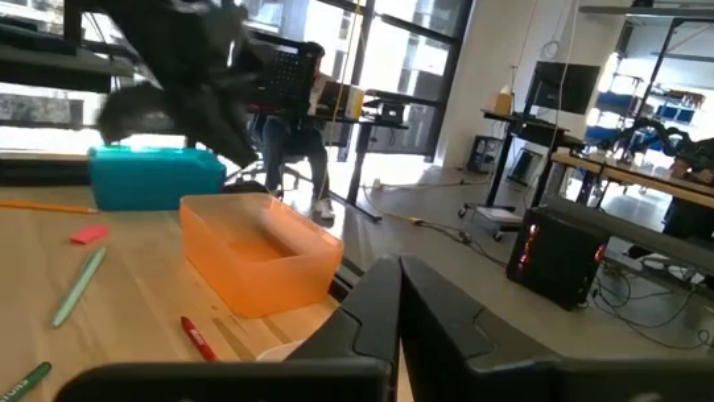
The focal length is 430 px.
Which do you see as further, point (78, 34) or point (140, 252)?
point (78, 34)

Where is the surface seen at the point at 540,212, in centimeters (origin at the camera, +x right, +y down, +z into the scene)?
(116.3, 7.5, 269.0)

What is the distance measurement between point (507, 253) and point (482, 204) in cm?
83.1

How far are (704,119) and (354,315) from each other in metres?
5.551

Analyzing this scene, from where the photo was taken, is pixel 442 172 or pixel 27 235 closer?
pixel 27 235

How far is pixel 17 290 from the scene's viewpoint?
39.6 centimetres

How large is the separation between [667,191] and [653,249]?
0.328 meters

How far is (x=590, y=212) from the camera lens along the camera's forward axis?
264.4 cm

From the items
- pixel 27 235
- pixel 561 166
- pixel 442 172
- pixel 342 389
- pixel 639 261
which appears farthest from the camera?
pixel 442 172

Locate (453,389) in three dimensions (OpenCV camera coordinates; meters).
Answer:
(0.014, 0.028, 0.063)

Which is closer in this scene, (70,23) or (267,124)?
(70,23)

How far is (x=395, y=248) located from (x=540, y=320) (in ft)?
3.392

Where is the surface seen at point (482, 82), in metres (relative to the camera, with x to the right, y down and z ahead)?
(1.503, -1.422, 5.086)

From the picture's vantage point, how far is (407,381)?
0.377m

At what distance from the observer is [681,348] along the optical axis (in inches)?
91.07

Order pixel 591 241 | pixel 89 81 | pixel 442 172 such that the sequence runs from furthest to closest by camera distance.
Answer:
pixel 442 172, pixel 591 241, pixel 89 81

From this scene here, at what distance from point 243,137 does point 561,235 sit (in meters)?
2.563

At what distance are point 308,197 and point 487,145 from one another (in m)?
3.180

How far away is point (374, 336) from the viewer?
0.065m

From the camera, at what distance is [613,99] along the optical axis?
15.188 ft

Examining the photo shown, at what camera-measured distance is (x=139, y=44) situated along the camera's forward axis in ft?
1.331

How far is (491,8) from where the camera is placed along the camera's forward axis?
16.051ft

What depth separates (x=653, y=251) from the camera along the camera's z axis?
2336mm
